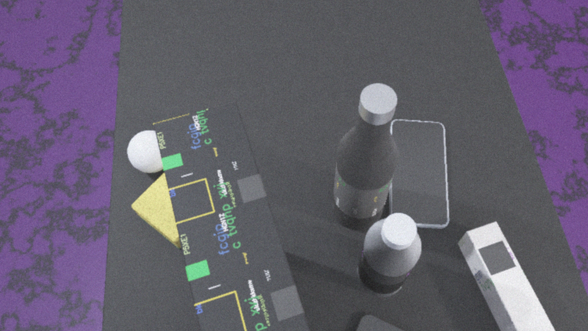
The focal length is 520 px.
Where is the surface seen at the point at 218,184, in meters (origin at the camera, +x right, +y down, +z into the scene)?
(-0.045, 0.011, 0.312)

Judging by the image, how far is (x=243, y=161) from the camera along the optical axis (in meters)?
0.319

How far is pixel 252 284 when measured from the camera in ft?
0.932

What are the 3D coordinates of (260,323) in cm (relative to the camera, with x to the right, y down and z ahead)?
(-1.8, 8.3, 27.5)

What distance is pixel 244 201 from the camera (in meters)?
0.307

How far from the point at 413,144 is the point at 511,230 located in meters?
0.157

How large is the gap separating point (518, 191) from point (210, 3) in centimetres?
51.4

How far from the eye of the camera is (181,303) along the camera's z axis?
580mm

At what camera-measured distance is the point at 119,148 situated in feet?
2.206

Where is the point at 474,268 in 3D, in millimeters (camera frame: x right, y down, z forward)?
(202, 115, 570)

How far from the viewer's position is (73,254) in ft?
4.697

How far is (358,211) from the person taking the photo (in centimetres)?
55.9

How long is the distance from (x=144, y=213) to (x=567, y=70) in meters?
1.555

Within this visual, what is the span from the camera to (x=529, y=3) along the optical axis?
5.896ft

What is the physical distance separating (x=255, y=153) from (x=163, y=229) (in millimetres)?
151

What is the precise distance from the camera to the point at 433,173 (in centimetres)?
63.2
